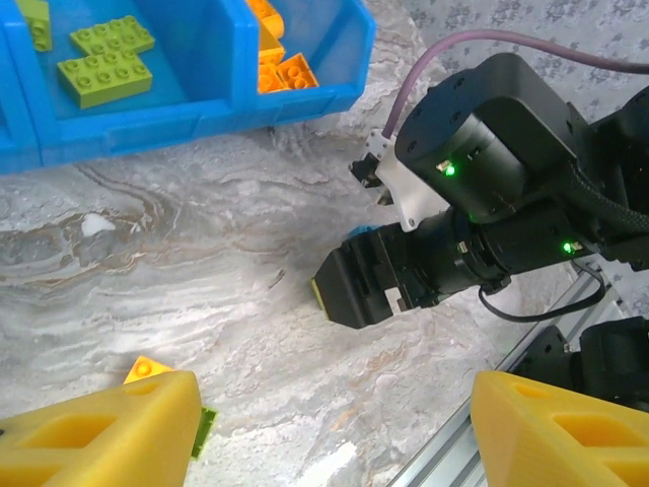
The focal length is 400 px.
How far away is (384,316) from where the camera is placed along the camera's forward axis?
0.285 metres

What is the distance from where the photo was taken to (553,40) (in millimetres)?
603

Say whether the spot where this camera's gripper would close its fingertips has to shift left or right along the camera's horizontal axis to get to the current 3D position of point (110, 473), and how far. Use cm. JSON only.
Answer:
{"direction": "left", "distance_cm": 3.4}

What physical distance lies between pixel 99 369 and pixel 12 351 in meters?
0.050

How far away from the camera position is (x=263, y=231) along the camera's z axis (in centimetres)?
36.6

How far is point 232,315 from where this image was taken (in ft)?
1.053

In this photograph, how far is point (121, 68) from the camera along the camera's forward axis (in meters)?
0.330

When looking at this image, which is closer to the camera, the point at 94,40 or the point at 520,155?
the point at 520,155

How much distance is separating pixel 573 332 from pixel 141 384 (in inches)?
23.87

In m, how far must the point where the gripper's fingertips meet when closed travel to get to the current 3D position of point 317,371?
0.256

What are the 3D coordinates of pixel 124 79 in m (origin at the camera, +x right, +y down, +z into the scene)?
(-0.173, -0.139, 0.333)

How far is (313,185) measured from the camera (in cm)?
41.8

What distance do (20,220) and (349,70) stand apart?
320 mm

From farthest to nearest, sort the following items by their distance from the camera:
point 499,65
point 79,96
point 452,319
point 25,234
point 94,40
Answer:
point 452,319, point 94,40, point 79,96, point 25,234, point 499,65

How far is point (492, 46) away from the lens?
67.0 cm

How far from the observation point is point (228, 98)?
0.325m

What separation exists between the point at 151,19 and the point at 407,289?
1.135ft

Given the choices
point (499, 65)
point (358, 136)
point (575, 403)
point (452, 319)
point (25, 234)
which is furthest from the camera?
point (358, 136)

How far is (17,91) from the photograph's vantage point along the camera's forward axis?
0.229 metres

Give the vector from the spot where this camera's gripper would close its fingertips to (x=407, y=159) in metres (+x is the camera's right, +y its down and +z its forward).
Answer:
(0.038, -0.077, 0.106)

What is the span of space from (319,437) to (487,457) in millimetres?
260

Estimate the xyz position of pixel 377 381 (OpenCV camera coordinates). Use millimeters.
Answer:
(44, 126, 362)

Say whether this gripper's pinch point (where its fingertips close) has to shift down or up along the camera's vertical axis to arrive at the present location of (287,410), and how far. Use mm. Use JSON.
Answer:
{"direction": "down", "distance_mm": 96}

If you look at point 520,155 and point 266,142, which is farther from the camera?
point 266,142

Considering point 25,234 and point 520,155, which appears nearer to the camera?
point 520,155

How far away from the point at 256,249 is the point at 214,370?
10.9 centimetres

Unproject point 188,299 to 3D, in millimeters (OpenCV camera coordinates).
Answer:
(-110, 43, 308)
